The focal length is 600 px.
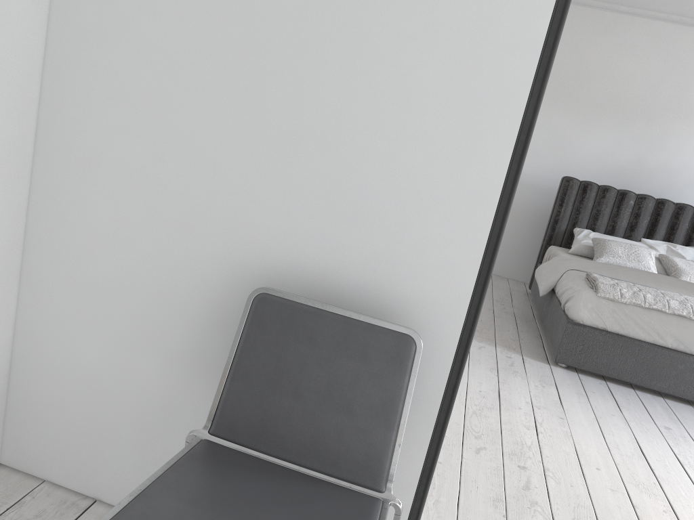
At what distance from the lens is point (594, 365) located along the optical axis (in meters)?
3.77

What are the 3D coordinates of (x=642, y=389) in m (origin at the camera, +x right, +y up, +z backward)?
(1.86, -0.83, -3.80)

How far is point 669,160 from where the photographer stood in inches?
227

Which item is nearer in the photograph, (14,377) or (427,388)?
(427,388)

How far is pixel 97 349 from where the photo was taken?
1657mm

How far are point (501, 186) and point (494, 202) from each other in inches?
1.6

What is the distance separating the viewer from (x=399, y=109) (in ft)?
4.49

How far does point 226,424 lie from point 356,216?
571 mm

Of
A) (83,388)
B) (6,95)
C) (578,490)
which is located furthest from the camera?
(578,490)

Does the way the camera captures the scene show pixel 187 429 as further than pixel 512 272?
No

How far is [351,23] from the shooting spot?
1.36 m

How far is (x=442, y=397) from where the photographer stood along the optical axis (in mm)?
1463

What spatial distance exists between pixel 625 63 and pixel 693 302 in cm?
294

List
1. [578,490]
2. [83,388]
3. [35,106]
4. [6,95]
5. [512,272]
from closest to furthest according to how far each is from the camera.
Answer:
1. [6,95]
2. [35,106]
3. [83,388]
4. [578,490]
5. [512,272]

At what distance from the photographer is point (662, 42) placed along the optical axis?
5621 mm

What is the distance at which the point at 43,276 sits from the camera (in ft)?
5.43

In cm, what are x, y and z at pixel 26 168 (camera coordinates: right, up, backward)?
(-85, 24, -159)

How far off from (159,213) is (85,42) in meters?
0.46

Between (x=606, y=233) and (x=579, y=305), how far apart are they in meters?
2.09

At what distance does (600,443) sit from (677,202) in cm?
338

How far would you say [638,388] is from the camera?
12.5ft

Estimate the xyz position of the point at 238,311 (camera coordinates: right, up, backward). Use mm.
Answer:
(-277, -137, -1542)
